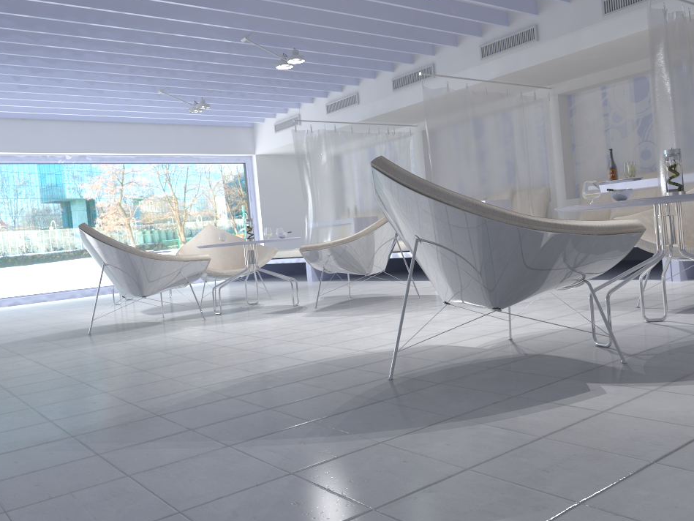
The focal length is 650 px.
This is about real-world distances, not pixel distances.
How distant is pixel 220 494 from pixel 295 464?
0.19 meters

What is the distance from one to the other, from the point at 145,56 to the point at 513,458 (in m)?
6.41

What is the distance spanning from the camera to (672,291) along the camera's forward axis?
12.6ft

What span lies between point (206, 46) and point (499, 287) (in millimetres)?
5173

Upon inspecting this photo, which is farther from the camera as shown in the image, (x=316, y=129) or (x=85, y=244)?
(x=316, y=129)

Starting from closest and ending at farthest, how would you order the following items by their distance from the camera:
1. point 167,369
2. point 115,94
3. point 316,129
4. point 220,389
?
point 220,389 → point 167,369 → point 115,94 → point 316,129

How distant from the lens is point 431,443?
1501 millimetres

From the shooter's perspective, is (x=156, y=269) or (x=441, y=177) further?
(x=441, y=177)

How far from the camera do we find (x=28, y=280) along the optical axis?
10.2m

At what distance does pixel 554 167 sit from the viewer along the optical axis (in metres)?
7.28

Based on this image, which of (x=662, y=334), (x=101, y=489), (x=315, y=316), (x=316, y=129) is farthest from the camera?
(x=316, y=129)

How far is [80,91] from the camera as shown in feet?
25.2

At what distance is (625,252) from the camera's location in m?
2.09

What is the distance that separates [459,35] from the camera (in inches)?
275

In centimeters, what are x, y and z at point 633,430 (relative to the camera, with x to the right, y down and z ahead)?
(65, 38, 146)

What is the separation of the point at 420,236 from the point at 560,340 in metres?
0.84

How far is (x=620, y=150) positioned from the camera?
22.7 feet

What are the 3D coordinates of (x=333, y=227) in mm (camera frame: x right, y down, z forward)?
(-164, -416, 8105)

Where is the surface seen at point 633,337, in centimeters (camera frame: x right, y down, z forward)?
(113, 30, 254)

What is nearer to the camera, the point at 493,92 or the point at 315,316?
the point at 315,316

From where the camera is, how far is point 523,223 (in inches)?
75.3

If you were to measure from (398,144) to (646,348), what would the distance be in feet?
22.5

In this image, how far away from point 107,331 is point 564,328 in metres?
3.06
